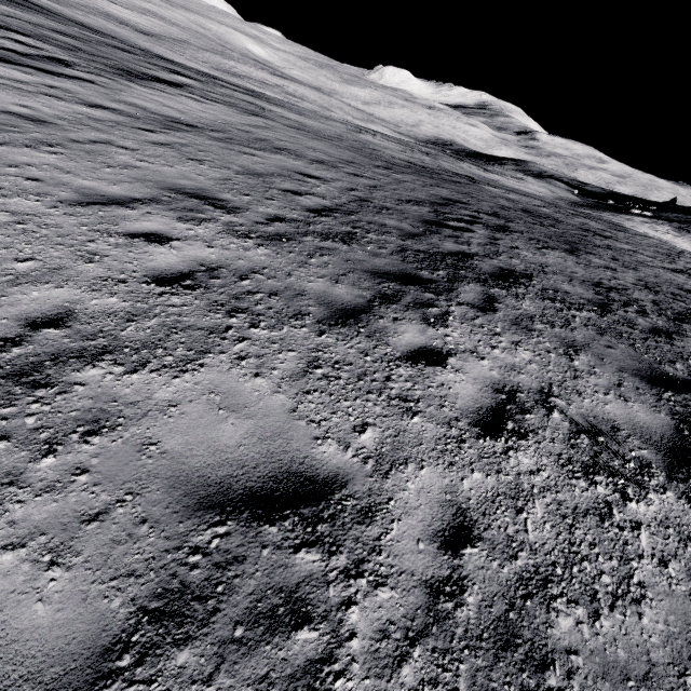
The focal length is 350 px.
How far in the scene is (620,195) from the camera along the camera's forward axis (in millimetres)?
71688

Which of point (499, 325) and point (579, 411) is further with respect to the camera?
point (499, 325)

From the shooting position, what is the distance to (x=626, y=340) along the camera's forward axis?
598 centimetres

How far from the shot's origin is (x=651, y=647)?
239cm

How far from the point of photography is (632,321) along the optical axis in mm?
6930

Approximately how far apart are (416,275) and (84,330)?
184 inches

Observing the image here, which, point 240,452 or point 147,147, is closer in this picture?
point 240,452

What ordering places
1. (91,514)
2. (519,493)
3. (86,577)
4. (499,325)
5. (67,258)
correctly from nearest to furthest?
(86,577) < (91,514) < (519,493) < (67,258) < (499,325)

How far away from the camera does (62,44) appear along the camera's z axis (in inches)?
518

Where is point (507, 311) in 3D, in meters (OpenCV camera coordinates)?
(2.63, -0.55, 5.59)

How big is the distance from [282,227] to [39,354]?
428 centimetres

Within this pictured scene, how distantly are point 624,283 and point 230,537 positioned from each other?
435 inches

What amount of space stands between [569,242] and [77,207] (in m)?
13.1

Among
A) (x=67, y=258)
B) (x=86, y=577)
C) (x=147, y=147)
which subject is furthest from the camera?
(x=147, y=147)

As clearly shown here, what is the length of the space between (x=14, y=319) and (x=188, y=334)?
1505 millimetres

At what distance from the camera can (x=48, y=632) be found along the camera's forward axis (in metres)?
1.77

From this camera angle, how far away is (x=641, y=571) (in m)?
2.79

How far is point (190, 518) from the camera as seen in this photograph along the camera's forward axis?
234 centimetres

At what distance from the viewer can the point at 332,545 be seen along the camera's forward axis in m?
2.43

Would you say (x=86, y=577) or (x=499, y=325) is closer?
(x=86, y=577)

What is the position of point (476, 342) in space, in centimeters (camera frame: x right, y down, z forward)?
(177, -4, 466)

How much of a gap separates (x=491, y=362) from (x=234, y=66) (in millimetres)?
81345

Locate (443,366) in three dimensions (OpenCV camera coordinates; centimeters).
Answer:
(117, 25, 414)
